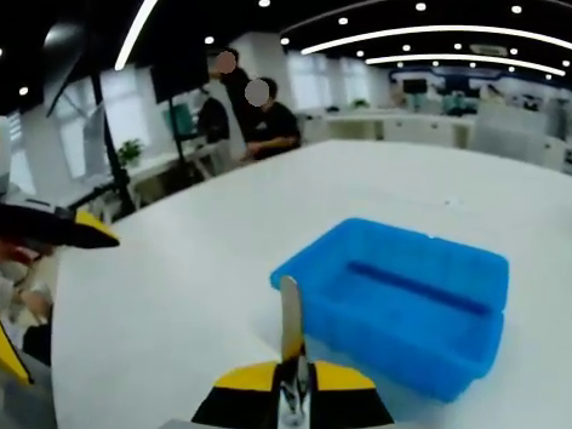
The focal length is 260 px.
Question: Range to the surface at x=305, y=312, in cm?
Answer: 18.4 centimetres

Question: please estimate depth for the surface at x=469, y=356
I need it in cm.
Answer: 13.4 centimetres

Question: Camera-to-surface at x=308, y=67 range, in cm?
Answer: 446.1 centimetres

Question: How much extra depth does the surface at x=345, y=127 have over the surface at x=467, y=133, in cm?
Answer: 92.4 centimetres

